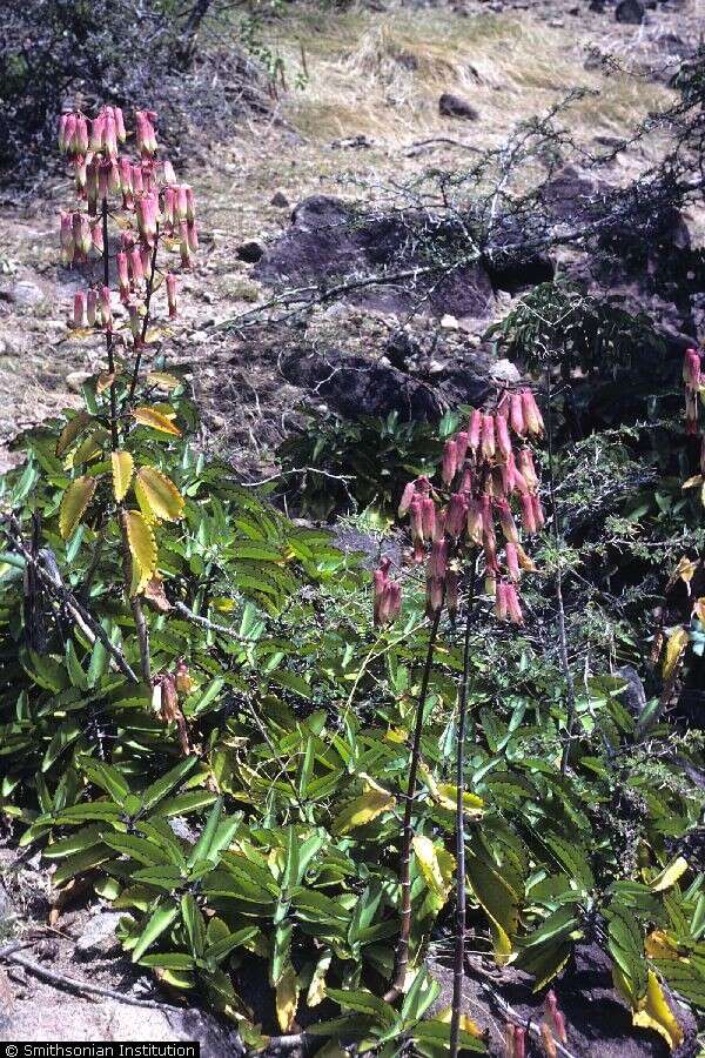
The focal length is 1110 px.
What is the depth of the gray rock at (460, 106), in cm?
1006.2
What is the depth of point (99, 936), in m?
2.83
